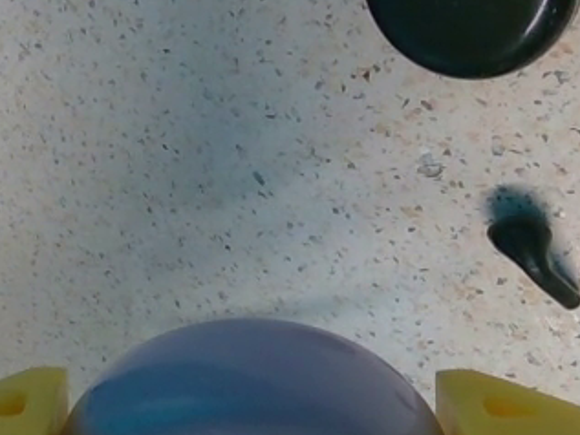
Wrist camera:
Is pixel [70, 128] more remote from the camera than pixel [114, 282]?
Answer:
nope
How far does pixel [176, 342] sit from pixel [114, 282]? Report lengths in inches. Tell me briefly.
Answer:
Somewhere around 10.3 inches.
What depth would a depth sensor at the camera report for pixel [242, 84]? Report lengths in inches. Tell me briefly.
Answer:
I'd say 9.0 inches.
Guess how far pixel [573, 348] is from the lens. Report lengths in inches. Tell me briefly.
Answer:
8.6 inches.
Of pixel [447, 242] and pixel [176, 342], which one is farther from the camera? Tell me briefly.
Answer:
Pixel [447, 242] is farther.
